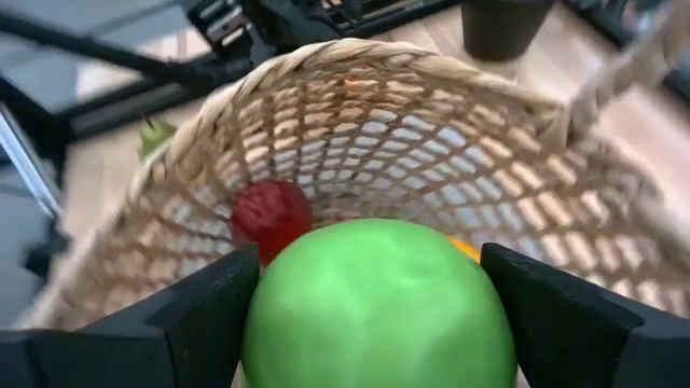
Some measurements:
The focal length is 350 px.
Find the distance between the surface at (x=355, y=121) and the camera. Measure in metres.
About 0.284 metres.

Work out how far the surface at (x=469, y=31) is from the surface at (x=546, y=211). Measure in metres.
Somewhere around 0.284 metres.

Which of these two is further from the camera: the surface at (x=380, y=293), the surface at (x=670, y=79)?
The surface at (x=670, y=79), it's more distant.

